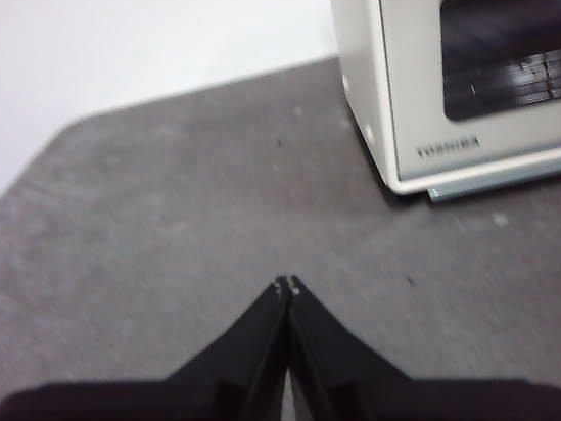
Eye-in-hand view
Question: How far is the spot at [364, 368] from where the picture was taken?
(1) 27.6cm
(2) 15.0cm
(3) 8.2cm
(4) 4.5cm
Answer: 3

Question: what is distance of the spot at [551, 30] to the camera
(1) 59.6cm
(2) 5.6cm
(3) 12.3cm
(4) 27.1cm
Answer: 4

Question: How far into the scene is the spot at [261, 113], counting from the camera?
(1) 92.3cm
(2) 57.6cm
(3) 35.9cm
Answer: 2

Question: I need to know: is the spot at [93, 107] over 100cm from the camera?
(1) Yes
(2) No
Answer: 2

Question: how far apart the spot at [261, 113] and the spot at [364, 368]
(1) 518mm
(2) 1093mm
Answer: 1

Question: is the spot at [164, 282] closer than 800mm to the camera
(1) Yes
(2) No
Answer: 1

